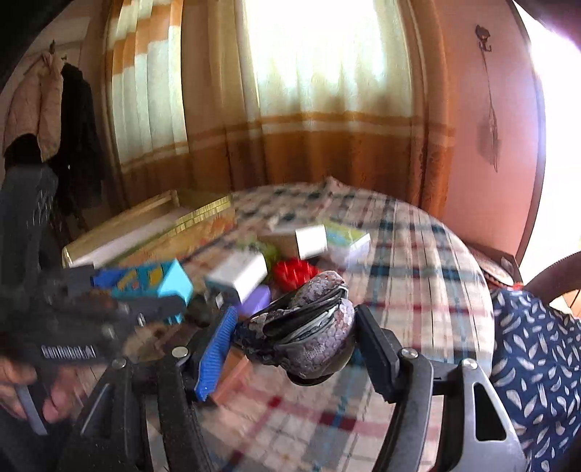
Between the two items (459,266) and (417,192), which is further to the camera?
(417,192)

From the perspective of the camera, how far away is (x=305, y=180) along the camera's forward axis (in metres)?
0.755

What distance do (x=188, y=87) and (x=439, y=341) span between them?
987 millimetres

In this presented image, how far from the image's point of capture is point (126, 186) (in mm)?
1166

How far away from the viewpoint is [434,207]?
1.872 ft

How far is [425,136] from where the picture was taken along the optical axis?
0.495 meters

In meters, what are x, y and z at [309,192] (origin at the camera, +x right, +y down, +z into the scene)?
(0.035, -0.121, 0.463)

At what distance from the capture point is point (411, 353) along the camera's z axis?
0.068 metres

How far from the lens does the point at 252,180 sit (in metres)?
0.834

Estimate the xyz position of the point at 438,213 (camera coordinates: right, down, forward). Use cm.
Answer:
(46.0, -11.7, 59.3)

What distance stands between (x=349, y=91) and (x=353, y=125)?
111 mm

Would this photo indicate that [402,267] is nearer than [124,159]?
Yes

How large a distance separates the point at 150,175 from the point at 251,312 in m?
1.262

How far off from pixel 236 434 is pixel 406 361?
4.15 inches

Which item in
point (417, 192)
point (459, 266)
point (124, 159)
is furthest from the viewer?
point (124, 159)

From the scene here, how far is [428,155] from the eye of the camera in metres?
0.510

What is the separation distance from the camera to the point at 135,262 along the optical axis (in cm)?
21.3

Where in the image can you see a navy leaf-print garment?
(527, 345)
